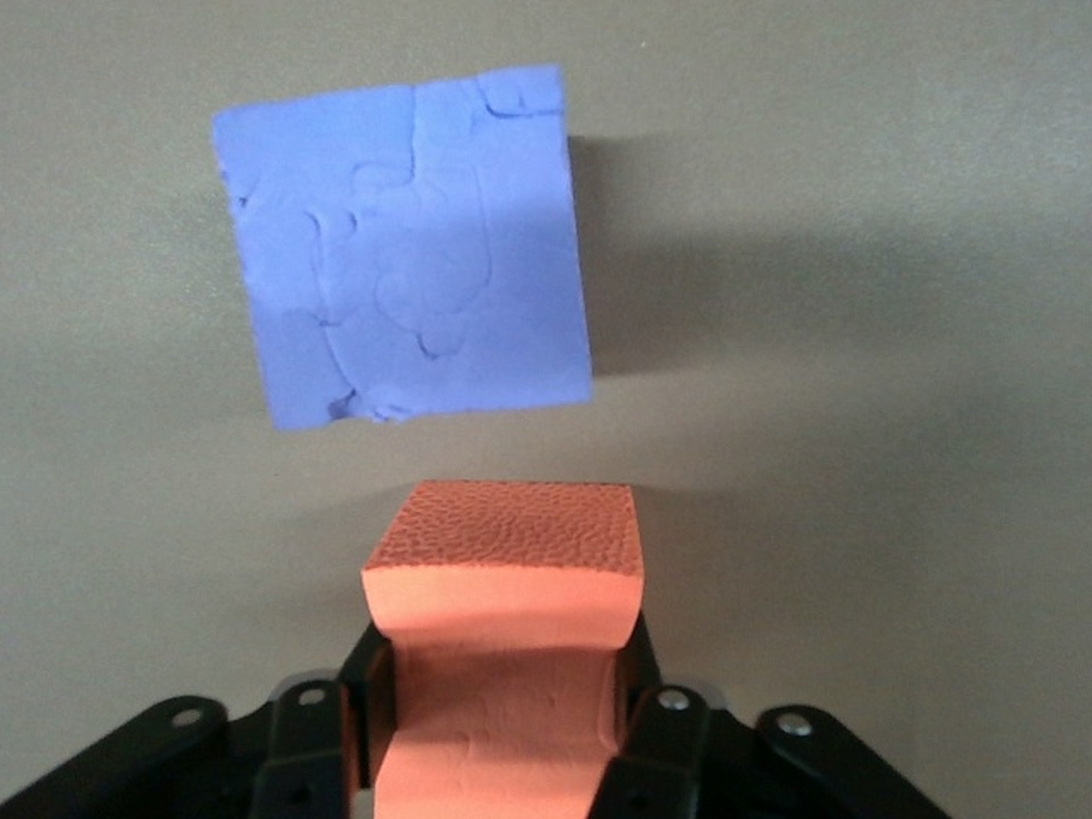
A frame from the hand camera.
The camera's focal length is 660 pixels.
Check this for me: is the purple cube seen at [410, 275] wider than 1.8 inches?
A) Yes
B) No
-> A)
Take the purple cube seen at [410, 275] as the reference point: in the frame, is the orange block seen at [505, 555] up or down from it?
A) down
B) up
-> A)
